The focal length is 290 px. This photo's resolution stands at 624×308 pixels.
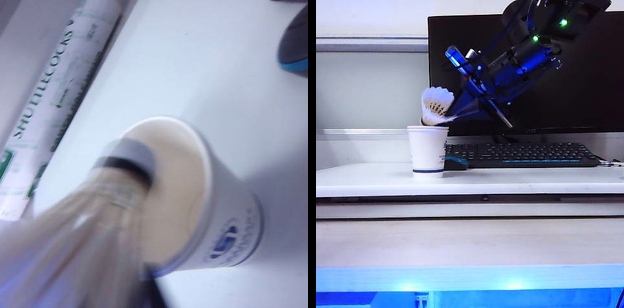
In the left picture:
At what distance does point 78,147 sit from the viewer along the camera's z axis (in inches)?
14.03

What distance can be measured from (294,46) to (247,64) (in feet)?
0.180

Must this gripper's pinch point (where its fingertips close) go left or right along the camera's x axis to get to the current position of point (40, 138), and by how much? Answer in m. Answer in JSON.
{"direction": "left", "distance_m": 0.173}

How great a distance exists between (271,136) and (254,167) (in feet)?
0.083

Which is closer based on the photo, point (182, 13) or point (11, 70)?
point (182, 13)

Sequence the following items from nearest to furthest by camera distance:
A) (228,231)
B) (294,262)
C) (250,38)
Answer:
(228,231) → (294,262) → (250,38)

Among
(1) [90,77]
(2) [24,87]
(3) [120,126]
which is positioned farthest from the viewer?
(2) [24,87]

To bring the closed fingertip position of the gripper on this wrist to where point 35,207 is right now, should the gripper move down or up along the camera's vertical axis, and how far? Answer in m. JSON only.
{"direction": "down", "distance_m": 0.029}

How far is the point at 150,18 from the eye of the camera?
36.2 centimetres

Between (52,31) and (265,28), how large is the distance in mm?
439

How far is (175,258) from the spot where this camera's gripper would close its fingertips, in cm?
2.0

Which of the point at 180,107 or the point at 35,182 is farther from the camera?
the point at 35,182

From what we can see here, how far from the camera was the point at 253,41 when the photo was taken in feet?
0.816

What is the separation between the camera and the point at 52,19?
55.0 cm

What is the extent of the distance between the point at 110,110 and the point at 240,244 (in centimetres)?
24.0

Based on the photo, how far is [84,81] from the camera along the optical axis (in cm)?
49.8

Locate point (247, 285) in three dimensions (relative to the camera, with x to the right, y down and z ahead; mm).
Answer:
(58, 82, 181)

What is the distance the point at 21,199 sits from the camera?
0.466m

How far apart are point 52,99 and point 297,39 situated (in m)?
0.378

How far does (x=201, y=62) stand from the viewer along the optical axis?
0.917 feet

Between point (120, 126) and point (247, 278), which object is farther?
point (120, 126)

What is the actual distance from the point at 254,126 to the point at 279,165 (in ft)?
0.129

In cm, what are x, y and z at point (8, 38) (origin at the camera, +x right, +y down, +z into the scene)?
(-25.0, -20.0, 51.4)

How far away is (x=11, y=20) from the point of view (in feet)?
1.671

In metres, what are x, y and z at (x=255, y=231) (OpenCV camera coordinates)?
(0.058, 0.044, 0.164)

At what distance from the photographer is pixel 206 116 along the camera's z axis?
25.2 centimetres

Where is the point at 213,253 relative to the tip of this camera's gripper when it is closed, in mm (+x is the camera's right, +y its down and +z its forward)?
(32, 7, 34)
